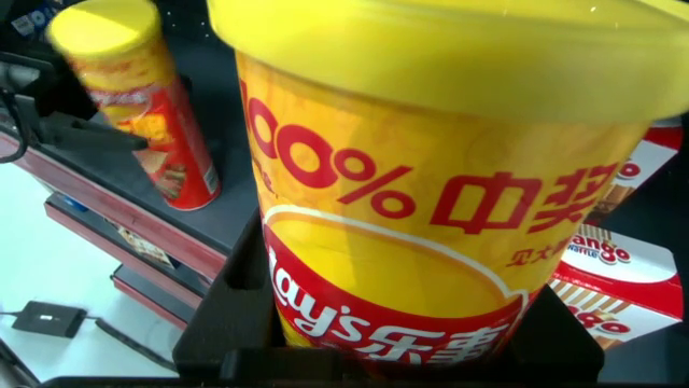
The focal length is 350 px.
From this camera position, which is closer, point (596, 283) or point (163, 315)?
point (596, 283)

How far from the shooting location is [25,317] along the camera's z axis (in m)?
1.34

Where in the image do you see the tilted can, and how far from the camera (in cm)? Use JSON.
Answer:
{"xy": [136, 97], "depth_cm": 28.2}

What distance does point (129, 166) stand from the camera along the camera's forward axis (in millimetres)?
459

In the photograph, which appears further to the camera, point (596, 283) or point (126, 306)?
point (126, 306)

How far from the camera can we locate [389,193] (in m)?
0.05

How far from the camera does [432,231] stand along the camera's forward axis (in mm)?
53

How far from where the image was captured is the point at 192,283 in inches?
31.16

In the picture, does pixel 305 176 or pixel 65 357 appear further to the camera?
pixel 65 357

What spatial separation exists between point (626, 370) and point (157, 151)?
0.47 metres

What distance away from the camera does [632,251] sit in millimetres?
211

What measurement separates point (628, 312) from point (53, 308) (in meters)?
1.77

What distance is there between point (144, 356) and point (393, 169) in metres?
1.52

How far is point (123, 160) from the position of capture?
0.47 meters

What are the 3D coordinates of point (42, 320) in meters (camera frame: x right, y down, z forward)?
(-1.150, 0.488, 1.333)

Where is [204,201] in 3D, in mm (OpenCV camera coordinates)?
(-163, 9, 412)

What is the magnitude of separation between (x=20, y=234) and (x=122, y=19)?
71.46 inches

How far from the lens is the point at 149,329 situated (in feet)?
4.26
